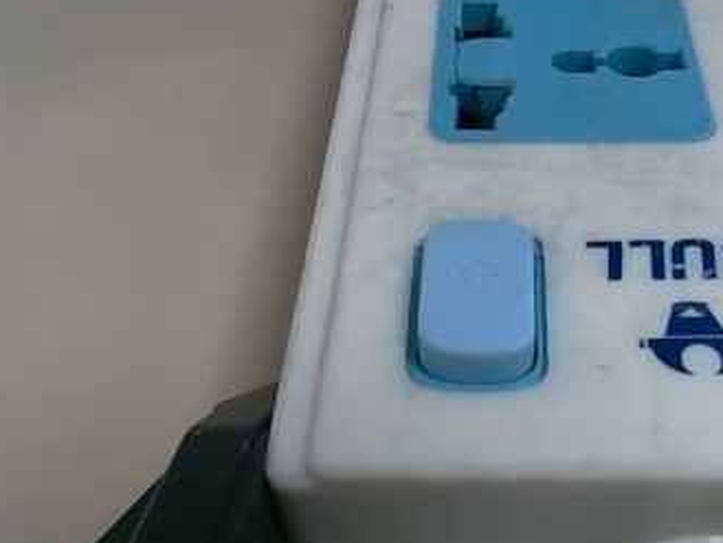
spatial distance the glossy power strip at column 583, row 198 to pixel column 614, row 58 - 0.027m
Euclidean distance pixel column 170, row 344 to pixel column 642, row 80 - 0.074m
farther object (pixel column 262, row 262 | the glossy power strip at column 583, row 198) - Pixel column 262, row 262
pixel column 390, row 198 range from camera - 0.094m
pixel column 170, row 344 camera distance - 0.128m
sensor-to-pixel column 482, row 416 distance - 0.075m
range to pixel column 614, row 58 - 0.107m
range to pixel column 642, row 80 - 0.102m
